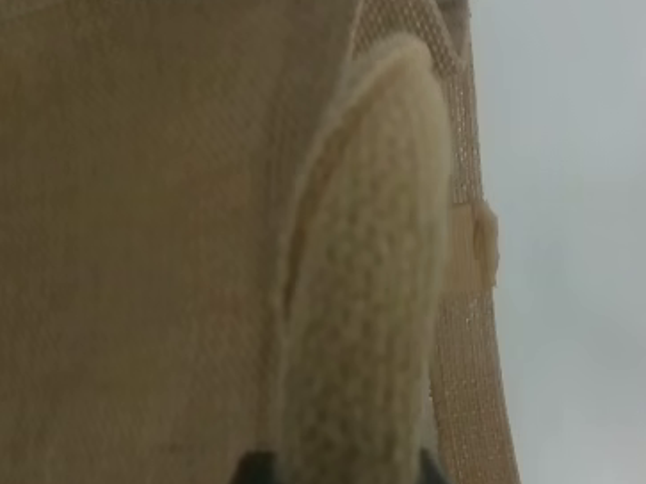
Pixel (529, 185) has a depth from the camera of four hundred twenty-four millimetres.
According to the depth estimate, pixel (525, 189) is four hundred twenty-three millimetres from the camera.
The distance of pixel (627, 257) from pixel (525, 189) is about forty-nine millimetres.
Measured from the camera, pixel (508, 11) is four hundred thirty-five millimetres away.
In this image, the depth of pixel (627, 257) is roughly four hundred twenty-nine millimetres.
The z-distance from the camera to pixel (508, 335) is four hundred seven millimetres.
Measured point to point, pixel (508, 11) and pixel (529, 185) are seventy-one millimetres apart.
